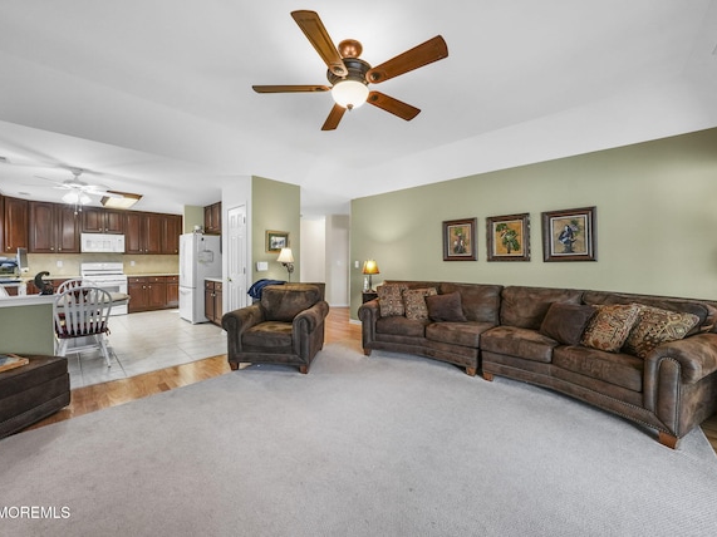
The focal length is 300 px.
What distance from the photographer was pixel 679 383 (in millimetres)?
2101

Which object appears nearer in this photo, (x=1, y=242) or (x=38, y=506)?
(x=38, y=506)

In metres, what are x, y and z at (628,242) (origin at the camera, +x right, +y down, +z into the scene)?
(2.85, -0.27, 3.28)

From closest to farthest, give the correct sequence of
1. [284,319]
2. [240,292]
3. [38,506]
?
1. [38,506]
2. [284,319]
3. [240,292]

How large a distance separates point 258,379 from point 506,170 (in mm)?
4050

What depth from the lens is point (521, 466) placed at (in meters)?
1.88

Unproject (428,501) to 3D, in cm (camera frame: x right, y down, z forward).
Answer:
(36, 122, 157)

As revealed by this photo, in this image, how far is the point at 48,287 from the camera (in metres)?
3.03

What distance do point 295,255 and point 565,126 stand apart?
4063mm

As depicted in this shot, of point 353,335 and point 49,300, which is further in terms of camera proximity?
point 353,335

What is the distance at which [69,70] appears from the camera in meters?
2.40

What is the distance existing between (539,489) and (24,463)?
3.05 meters

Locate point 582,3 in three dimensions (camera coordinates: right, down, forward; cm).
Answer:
(141, -169, 195)

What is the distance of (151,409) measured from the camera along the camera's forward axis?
7.96ft

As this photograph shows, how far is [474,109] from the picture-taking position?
3.24 m

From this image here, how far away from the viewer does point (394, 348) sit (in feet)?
12.4

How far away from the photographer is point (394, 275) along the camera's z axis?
5302mm

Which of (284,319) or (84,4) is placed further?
(284,319)

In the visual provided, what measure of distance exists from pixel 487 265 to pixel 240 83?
3691 millimetres

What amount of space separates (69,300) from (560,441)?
4.94m

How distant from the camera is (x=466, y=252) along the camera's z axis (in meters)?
4.45

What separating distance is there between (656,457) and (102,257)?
30.9ft

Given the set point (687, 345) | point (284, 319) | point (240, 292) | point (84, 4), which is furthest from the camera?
point (240, 292)
